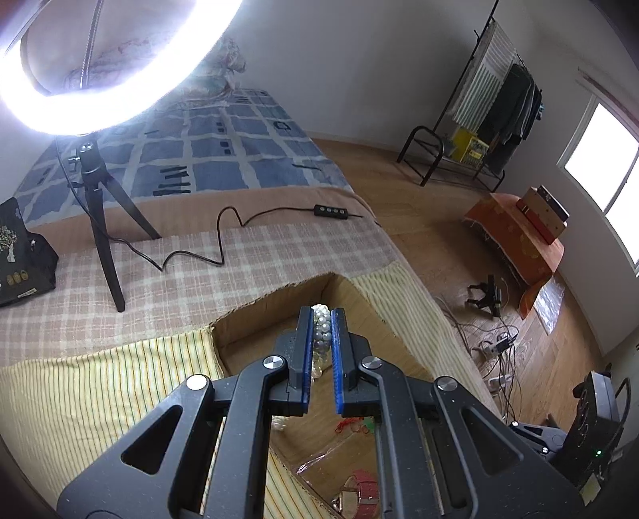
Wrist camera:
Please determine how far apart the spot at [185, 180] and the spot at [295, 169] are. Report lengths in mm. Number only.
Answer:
272
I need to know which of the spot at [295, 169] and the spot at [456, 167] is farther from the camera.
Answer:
spot at [456, 167]
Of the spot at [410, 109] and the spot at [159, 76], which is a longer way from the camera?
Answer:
spot at [410, 109]
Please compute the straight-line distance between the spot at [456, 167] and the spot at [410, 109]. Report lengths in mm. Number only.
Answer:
897
